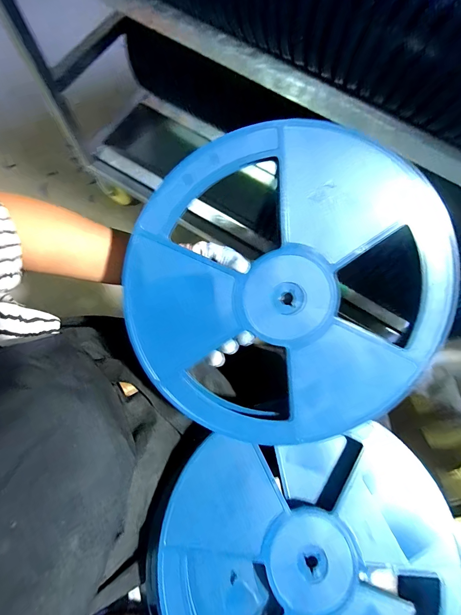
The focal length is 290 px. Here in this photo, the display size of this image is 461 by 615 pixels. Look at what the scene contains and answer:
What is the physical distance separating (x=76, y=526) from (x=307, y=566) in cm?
25.2

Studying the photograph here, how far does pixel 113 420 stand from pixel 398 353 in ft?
0.987

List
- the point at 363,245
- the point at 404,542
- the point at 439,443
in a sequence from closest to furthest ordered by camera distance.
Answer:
the point at 363,245, the point at 404,542, the point at 439,443

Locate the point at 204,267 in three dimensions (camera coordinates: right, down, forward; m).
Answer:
(-0.027, -0.041, 0.291)

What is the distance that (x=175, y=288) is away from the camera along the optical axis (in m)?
0.299

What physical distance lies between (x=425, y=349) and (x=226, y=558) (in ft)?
1.023

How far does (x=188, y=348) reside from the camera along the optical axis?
12.28 inches

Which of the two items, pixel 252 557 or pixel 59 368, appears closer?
pixel 59 368

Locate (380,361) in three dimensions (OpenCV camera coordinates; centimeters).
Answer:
(15.8, 5.5, 32.2)

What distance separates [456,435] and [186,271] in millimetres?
431

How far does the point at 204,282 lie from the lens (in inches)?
11.63

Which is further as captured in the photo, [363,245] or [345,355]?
[345,355]

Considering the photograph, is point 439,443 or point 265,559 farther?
point 439,443

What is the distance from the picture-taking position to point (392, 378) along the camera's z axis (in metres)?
0.327

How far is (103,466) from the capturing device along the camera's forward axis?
0.267 metres

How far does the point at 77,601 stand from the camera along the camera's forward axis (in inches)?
9.39

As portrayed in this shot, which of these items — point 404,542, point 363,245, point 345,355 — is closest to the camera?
point 363,245

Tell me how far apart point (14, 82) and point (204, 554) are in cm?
146.9

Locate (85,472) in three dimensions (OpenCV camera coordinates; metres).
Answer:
(-0.122, 0.137, 0.248)

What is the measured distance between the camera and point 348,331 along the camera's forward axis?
313mm

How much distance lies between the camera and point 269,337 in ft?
1.009

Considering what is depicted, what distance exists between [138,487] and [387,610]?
0.983 ft

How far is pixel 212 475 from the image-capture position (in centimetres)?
35.2
